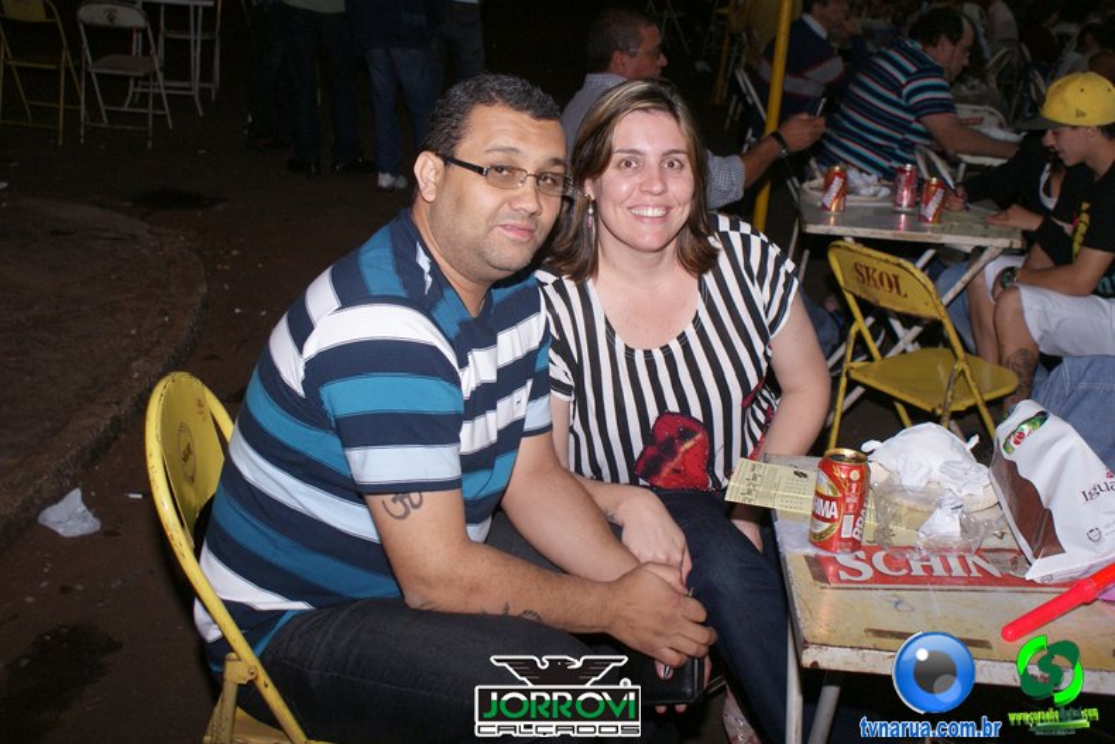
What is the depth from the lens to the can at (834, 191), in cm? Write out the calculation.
Edges: (839, 165), (831, 211)
True span across the line of sight ≈ 14.1 cm
Apparent span = √((839 - 831)² + (211 - 165)²) = 47 px
Focal length ≈ 1300 px
Distance from the camera = focal length × true span / apparent span = 1300 × 14.1 / 47 = 390.0 cm
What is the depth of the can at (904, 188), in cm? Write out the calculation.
Edges: (907, 164), (904, 212)
True span across the line of sight ≈ 14.9 cm
Apparent span = √((907 - 904)² + (212 - 164)²) = 48 px
Distance from the camera = focal length × true span / apparent span = 1300 × 14.9 / 48 = 403.5 cm
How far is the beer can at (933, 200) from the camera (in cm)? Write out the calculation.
Edges: (935, 177), (929, 223)
True span across the line of sight ≈ 13.6 cm
Apparent span = √((935 - 929)² + (223 - 177)²) = 46 px
Distance from the camera = focal length × true span / apparent span = 1300 × 13.6 / 46 = 384.3 cm
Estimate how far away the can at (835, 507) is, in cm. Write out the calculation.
Edges: (846, 448), (832, 553)
True span across the line of sight ≈ 13.7 cm
Apparent span = √((846 - 832)² + (553 - 448)²) = 106 px
Distance from the camera = focal length × true span / apparent span = 1300 × 13.7 / 106 = 168.0 cm
